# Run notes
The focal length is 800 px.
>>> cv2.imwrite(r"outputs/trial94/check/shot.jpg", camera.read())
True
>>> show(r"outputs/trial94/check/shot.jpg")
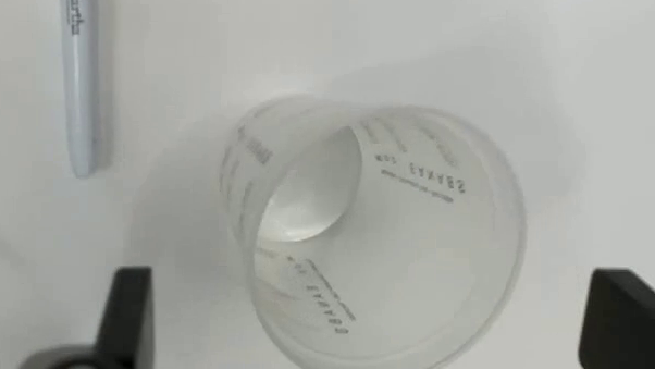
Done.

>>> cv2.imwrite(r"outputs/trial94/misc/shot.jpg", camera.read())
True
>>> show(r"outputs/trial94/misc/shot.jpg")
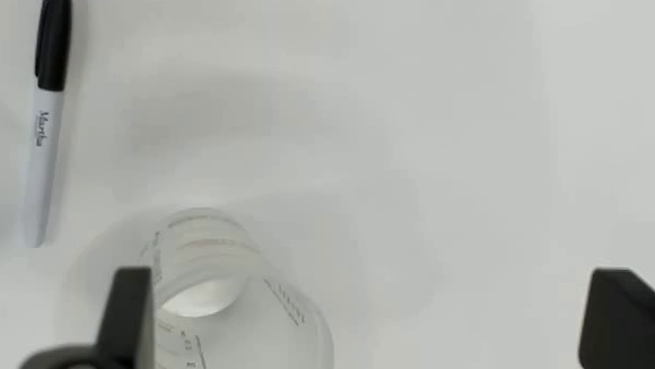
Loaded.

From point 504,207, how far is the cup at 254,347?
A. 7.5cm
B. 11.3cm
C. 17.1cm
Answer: C. 17.1cm
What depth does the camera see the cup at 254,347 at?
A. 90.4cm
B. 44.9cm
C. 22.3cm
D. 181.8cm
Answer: B. 44.9cm
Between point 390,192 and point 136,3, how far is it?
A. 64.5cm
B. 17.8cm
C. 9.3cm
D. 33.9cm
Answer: B. 17.8cm
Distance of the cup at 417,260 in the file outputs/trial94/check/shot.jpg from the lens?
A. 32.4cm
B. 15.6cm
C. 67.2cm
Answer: A. 32.4cm
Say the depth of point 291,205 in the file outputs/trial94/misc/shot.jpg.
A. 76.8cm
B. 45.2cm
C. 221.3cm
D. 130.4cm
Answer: B. 45.2cm
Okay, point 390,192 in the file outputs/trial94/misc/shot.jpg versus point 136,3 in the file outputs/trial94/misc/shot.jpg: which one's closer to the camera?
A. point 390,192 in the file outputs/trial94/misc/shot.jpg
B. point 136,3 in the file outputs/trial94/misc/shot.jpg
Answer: B. point 136,3 in the file outputs/trial94/misc/shot.jpg
